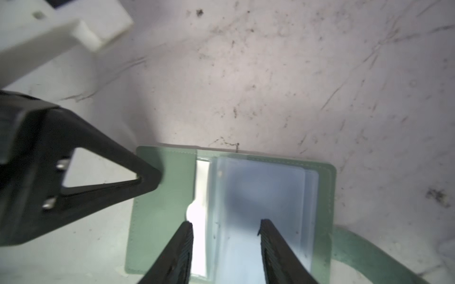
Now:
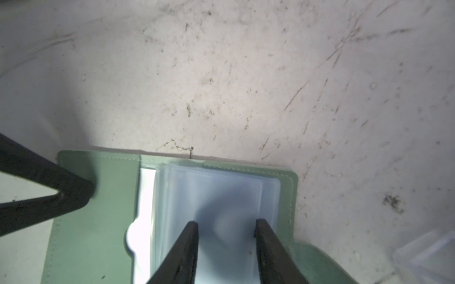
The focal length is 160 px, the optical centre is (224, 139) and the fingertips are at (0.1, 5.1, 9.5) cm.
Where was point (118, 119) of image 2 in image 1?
[178, 121]
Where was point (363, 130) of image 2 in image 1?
[402, 126]
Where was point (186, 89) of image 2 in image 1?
[233, 95]
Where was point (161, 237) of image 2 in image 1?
[215, 216]
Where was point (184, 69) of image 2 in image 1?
[231, 79]
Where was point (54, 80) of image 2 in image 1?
[132, 93]
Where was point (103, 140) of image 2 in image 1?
[167, 138]
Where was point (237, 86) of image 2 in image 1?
[277, 90]
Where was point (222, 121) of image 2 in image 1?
[264, 121]
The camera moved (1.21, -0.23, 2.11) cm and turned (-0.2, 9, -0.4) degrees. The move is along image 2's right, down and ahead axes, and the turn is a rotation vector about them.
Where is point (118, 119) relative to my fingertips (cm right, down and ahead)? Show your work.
Match in image 1: (178, 121)
Lens distortion: small
Without the rotation = (178, 121) rotated by (0.2, -9, 0.4) degrees = (149, 119)
Disparity in x = 149 - 118 = 31 px
Pixels from centre = 149 - 224 = -75 px
Depth = (focal length · move right - pixels from centre · move ahead) / disparity = (160 · 1.21 - (-75) · 2.11) / 31 = (193.6 - (-158.25)) / 31 = 351.85 / 31 = 11.4 cm
Right of the camera = (x - centre x) · depth / focal length = (118 - 224) · 11.4 / 160 = -7.6 cm
Down from the camera = (y - centre y) · depth / focal length = (119 - 139) · 11.4 / 160 = -1.4 cm
Offset = (right, down, depth) - fingertips = (-7.6, -1.4, 11.4) - (0.1, 5.1, 9.5) = (-7.7, -6.5, 1.9) cm
Is that point where the fingertips would close? no
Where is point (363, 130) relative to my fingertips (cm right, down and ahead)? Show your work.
Match in image 1: (402, 126)
Lens distortion: small
Without the rotation = (402, 126) rotated by (0.2, -9, 0.4) degrees = (354, 128)
Disparity in x = 354 - 363 = -9 px, too small to triangulate
Estimated depth ≈ 9.5 cm
Right of the camera = (x - centre x) · depth / focal length = (363 - 224) · 9.5 / 160 = 8.3 cm
Down from the camera = (y - centre y) · depth / focal length = (130 - 139) · 9.5 / 160 = -0.5 cm
Offset = (right, down, depth) - fingertips = (8.3, -0.5, 9.5) - (0.1, 5.1, 9.5) = (8.2, -5.6, 0.0) cm
Is that point where the fingertips would close? no
